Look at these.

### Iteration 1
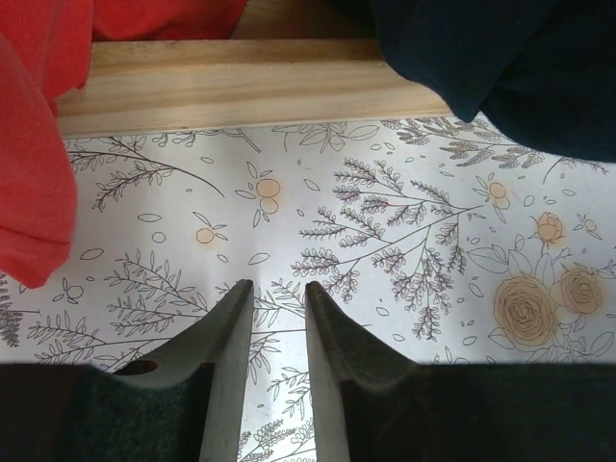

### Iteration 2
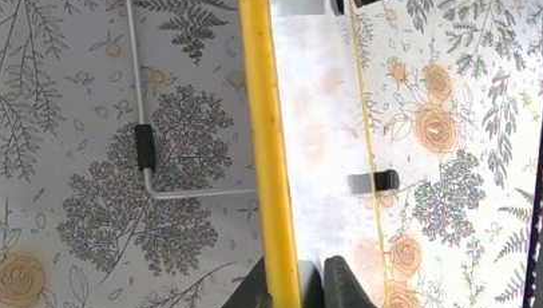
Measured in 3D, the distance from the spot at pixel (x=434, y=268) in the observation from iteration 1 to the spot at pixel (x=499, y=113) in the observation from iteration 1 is 4.8 in.
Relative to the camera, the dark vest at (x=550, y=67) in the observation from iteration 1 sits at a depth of 3.6 in.
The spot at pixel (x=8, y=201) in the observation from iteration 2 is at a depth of 12.5 in.
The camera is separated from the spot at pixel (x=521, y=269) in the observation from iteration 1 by 9.4 in.
